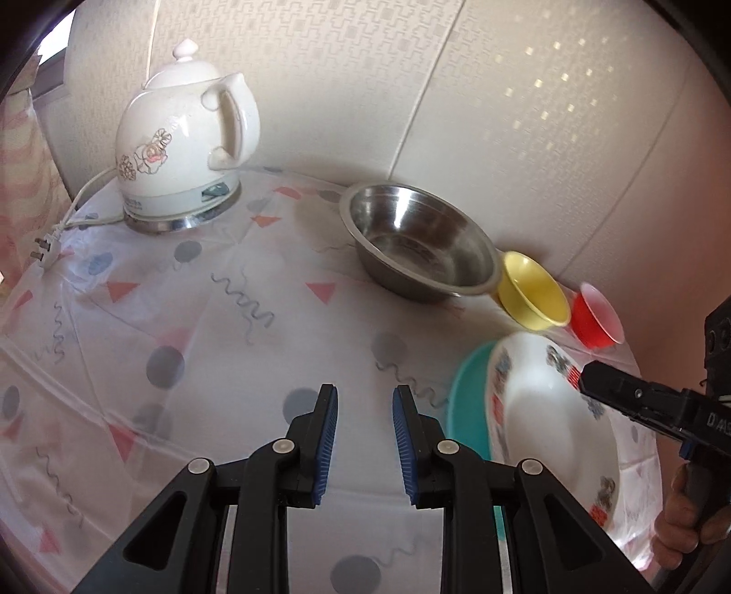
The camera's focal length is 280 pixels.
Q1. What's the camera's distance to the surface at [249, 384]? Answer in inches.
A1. ~6.8in

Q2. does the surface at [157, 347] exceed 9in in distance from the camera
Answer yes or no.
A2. no

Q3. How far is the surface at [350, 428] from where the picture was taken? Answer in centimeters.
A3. ~17.7cm

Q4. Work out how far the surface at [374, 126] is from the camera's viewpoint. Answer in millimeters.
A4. ~299mm

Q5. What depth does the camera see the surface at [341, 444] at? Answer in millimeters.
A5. ~169mm

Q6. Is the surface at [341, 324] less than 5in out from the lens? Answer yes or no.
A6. no

